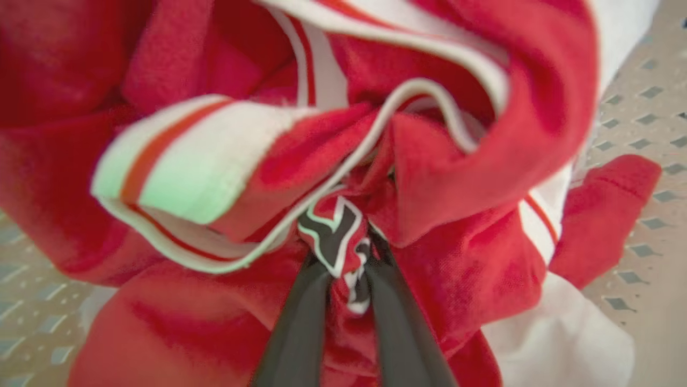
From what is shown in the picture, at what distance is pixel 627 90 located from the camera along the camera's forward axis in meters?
0.222

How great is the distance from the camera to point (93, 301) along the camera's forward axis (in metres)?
0.111

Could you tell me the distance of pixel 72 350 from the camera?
10.0 centimetres

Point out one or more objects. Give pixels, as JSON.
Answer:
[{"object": "clothing", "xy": [455, 177]}, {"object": "basket", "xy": [638, 124]}]

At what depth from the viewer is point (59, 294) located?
0.100 m

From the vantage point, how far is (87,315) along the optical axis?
109 millimetres
